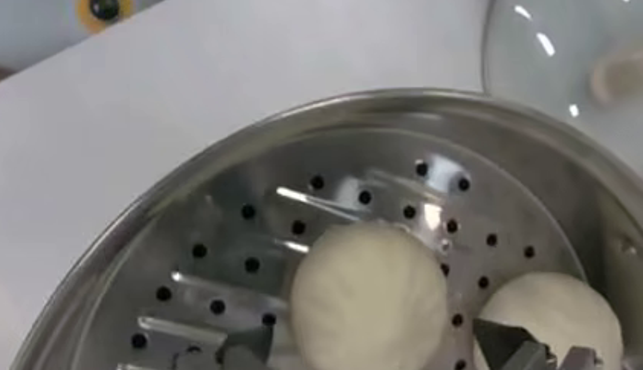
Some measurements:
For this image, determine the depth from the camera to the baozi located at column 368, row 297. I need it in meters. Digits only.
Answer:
0.230
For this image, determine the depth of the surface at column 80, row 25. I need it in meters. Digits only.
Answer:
0.829
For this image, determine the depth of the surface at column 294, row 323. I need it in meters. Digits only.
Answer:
0.227
